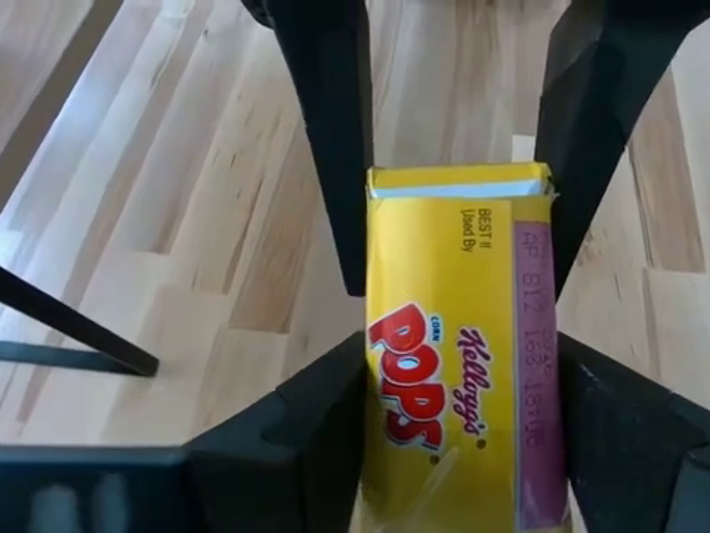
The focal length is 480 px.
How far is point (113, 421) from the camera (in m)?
0.269
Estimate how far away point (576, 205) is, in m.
0.095
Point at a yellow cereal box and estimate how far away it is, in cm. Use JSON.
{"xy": [465, 461], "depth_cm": 8.3}
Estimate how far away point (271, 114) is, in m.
0.368
